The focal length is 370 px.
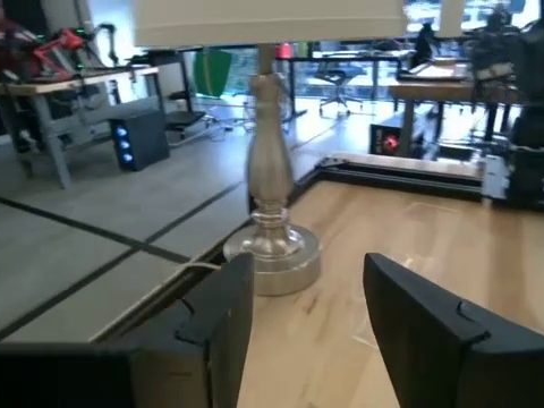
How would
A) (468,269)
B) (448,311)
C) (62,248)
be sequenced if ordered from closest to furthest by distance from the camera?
(448,311), (468,269), (62,248)

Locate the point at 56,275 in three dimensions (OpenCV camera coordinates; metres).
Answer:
(-1.193, 0.397, 2.027)

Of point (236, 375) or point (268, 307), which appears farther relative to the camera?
point (268, 307)

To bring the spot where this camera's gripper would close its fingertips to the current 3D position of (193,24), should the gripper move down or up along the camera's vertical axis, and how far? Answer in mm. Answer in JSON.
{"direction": "up", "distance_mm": 156}

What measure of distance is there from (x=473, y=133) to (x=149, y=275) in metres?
2.456

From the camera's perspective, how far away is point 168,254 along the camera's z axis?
7.051 feet

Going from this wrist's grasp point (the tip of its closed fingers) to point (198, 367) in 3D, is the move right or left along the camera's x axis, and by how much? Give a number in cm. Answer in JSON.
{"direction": "left", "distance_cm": 2.3}

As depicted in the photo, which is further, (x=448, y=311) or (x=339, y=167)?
(x=339, y=167)

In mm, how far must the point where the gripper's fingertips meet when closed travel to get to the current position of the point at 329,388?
260

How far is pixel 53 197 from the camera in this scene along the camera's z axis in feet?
9.988

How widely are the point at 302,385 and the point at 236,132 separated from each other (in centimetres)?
437.0

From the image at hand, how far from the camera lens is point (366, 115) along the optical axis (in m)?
4.573

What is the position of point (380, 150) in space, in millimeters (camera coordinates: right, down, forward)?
(719, -358, 2430)

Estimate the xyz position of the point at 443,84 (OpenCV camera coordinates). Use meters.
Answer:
(0.811, -0.565, 1.715)

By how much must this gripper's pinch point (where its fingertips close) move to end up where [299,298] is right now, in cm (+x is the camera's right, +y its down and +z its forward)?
(2.1, 9.2, 32.3)

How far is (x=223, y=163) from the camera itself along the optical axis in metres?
3.542

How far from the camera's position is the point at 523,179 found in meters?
0.581

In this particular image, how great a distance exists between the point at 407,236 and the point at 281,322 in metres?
0.251

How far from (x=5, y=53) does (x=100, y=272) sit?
2312 mm

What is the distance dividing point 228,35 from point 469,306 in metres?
0.256

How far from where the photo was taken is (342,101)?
15.676ft

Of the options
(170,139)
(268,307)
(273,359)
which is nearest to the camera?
(273,359)

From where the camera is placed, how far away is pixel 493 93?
430 millimetres

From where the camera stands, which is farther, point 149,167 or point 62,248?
point 149,167

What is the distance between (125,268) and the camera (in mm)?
2056

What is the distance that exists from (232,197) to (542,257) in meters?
2.439

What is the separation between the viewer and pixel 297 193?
68.2 cm
